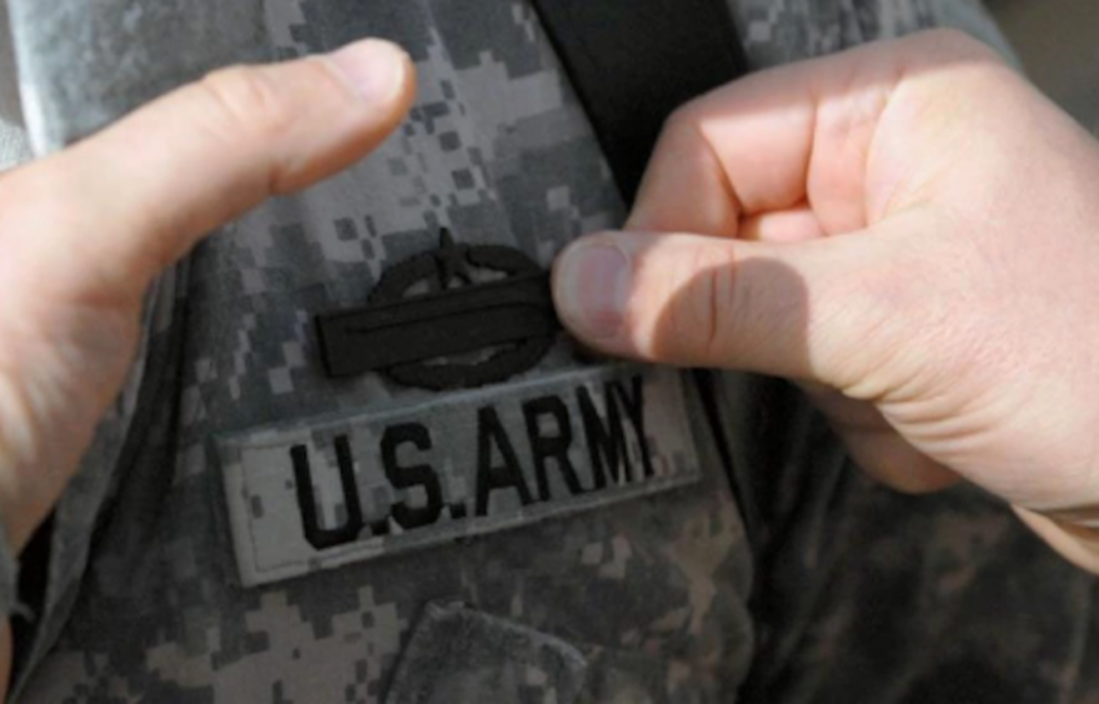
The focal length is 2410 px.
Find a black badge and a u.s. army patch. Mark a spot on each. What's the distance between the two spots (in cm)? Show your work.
Black badge: at (447, 319), depth: about 49.8 cm
U.s. army patch: at (453, 466), depth: about 49.3 cm
Offset in the image plane: about 3.0 cm
Depth offset = 49.8 - 49.3 = 0.5 cm
Total distance = sqrt(offset in the image plane^2 + depth offset^2) = sqrt(3.0^2 + 0.5^2) = 3.0 cm
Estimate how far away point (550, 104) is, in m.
0.524
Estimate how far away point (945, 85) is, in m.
0.522
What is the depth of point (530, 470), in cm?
50.1
